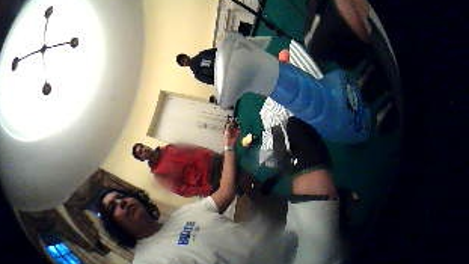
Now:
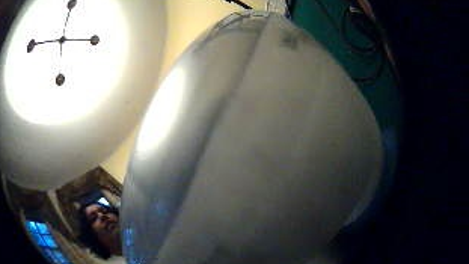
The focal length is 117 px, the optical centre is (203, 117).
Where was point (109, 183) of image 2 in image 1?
[114, 183]
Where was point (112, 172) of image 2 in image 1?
[114, 172]
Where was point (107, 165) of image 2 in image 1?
[107, 165]
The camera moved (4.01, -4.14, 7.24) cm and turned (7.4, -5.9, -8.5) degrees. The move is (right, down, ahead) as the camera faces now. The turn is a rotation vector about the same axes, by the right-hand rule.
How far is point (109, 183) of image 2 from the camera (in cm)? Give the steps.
In image 1: (114, 183)
Lens distortion: too large to triangulate
Depth ≈ 192.9 cm
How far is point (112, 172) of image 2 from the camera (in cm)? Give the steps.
In image 1: (114, 172)
Lens distortion: too large to triangulate
Depth ≈ 230.5 cm
